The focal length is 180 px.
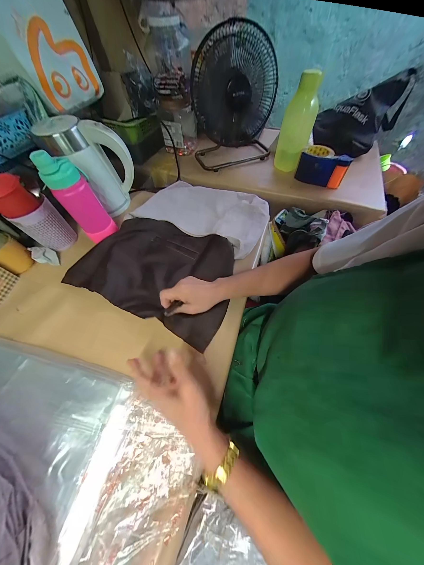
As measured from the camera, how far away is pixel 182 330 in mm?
360

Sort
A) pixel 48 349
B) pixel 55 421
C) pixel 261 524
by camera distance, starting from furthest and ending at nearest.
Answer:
1. pixel 48 349
2. pixel 55 421
3. pixel 261 524

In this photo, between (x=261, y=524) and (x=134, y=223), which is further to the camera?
(x=134, y=223)

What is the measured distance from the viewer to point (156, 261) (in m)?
0.46

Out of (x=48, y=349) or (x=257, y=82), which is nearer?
(x=48, y=349)

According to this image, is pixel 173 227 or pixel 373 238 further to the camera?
pixel 173 227

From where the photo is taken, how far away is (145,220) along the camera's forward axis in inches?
19.61

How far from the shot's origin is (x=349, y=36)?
1596 mm

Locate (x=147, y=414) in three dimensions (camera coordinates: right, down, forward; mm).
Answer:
(-104, 214, 296)

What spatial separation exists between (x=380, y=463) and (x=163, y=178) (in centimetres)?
87.3

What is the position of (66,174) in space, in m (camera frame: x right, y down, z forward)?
(-0.297, -0.221, 0.375)

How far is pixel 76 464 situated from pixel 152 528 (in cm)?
13.4

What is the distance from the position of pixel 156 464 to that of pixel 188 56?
1034 mm

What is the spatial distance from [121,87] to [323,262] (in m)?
0.93

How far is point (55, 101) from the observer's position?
0.48 meters

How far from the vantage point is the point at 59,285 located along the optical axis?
443 millimetres

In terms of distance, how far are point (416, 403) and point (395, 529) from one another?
0.07 m

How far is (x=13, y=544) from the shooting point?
20.7cm

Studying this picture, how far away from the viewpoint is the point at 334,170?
58.7 centimetres

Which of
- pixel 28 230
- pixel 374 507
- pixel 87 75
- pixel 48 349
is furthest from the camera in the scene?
pixel 87 75

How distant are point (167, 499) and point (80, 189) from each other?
58.4 centimetres

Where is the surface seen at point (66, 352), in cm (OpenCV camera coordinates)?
(-28.8, 14.0, 36.2)

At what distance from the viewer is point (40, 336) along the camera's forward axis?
38.1 cm
